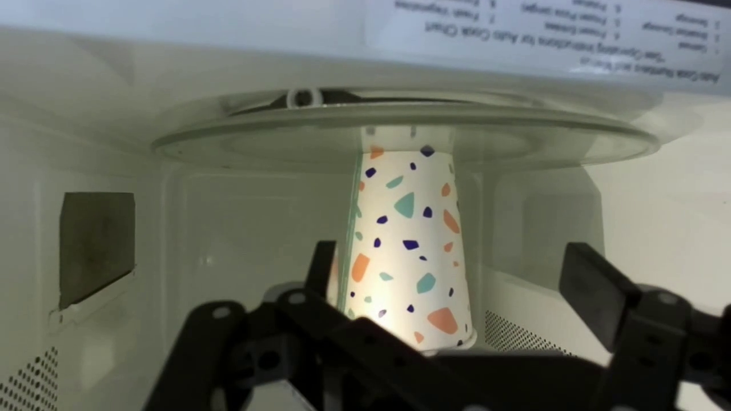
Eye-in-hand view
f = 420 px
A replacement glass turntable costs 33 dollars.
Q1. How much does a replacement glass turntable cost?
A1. 33 dollars

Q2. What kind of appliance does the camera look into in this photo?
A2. The camera is looking inside a microwave with a glass turntable.

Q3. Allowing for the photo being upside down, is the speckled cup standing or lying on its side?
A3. Standing upright

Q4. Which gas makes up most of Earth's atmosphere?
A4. Nitrogen

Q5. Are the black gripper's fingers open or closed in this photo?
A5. The gripper is open, with its fingers spread apart.

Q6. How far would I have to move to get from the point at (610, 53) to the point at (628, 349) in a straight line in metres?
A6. About 0.090 meters apart.

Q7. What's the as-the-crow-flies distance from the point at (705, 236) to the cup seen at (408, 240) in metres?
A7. The distance is about 0.165 meters.

